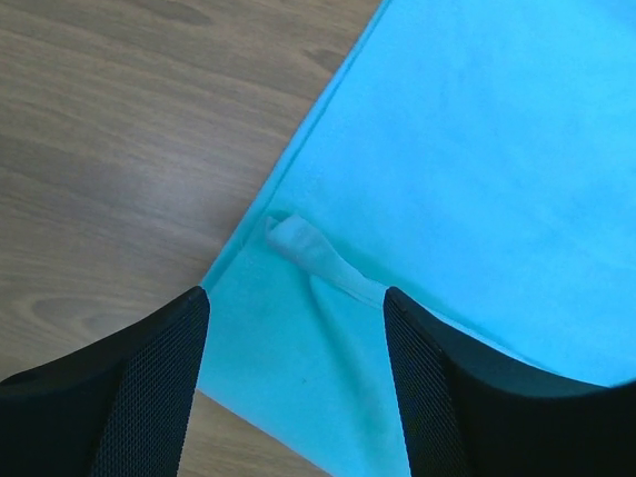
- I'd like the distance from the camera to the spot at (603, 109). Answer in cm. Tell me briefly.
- Measured from the camera, the spot at (603, 109) is 24.9 cm away.
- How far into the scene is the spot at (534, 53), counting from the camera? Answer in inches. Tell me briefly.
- The spot at (534, 53) lies at roughly 9.5 in from the camera.
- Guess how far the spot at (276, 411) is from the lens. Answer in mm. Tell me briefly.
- The spot at (276, 411) lies at roughly 233 mm from the camera.
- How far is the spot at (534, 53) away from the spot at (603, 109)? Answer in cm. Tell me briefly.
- The spot at (603, 109) lies at a distance from the spot at (534, 53) of about 5.2 cm.
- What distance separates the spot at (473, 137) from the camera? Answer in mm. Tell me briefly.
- Measured from the camera, the spot at (473, 137) is 240 mm away.
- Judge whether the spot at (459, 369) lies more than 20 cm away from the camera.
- No.
